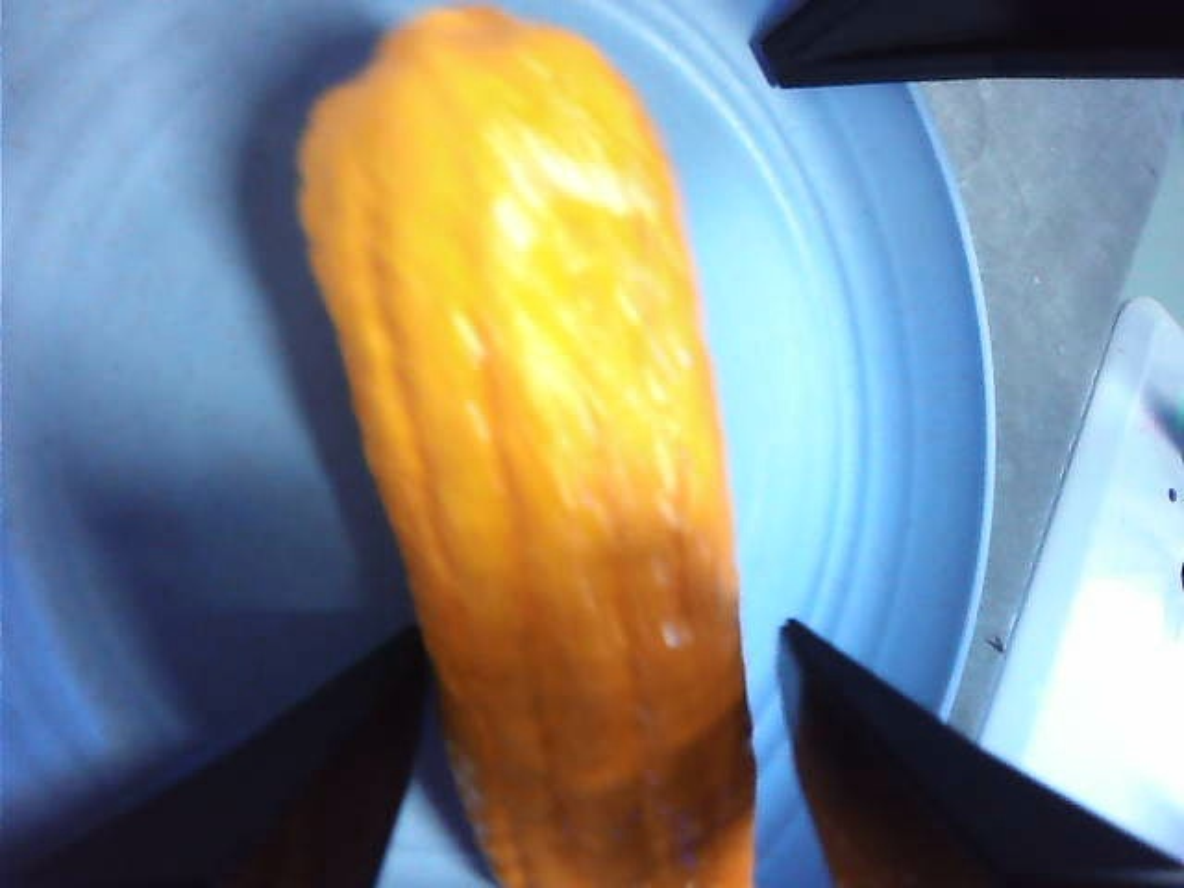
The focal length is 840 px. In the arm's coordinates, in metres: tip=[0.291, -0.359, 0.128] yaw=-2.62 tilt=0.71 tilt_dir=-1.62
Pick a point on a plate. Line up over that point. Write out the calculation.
Plate: at (204, 559)
Where the gripper would land: (612, 646)
Error right in the image ~ -0.055 m
Error up in the image ~ 0.013 m
Image right, in the arm's axes = (cos(yaw), sin(yaw)) = (cos(-2.62), sin(-2.62)) = (-0.867, -0.498)
Image up, in the arm's axes = (-sin(yaw), cos(yaw)) = (0.498, -0.867)
Move = error right * image right + error up * image up = -0.055 * (-0.867, -0.498) + 0.013 * (0.498, -0.867) = (0.054, 0.016) m
Goal = tip + move = (0.291, -0.359) + (0.054, 0.016) = (0.345, -0.343) m
Distance to move = sqrt(0.054**2 + 0.016**2) = 0.056 m
Already lined up (within 0.02 m)? 0.056 >= 0.02, so no
